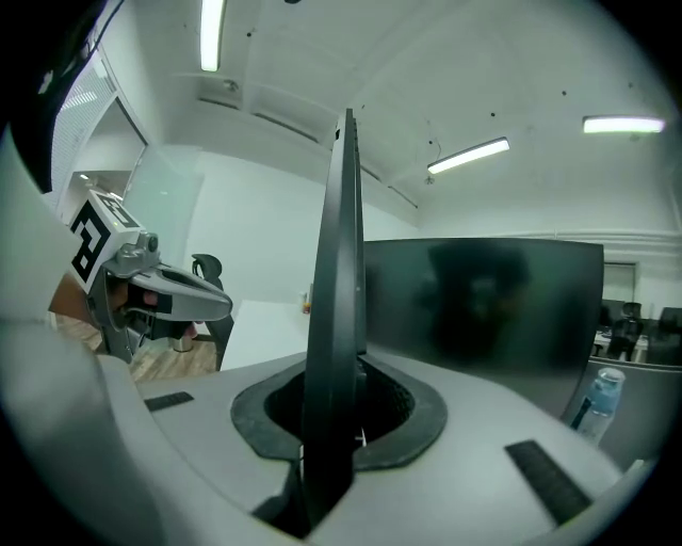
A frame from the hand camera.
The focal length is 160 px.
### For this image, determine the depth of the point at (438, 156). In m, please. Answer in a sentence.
The camera is 2.32 m from the point at (438, 156).

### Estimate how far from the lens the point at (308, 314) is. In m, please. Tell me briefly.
1.32 m.

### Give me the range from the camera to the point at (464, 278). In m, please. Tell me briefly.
0.25 m, roughly.

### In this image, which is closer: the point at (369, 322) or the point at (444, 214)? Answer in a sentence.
It's the point at (369, 322).

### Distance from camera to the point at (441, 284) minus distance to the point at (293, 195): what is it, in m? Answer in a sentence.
I'd say -1.98 m.

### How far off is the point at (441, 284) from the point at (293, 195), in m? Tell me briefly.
About 2.48 m, straight-line.

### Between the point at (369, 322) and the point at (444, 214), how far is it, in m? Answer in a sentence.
It comes to 3.89 m.

